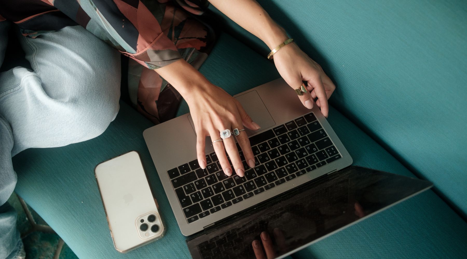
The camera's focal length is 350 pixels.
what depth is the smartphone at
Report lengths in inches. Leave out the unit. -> 22.5
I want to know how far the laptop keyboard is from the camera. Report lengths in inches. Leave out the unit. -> 22.8
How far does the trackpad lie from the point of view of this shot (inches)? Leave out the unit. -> 25.1
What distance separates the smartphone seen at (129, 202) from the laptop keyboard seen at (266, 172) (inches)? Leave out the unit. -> 9.1
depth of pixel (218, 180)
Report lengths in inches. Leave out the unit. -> 22.6
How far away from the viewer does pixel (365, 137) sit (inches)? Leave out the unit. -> 25.8
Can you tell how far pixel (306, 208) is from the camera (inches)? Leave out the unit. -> 20.6
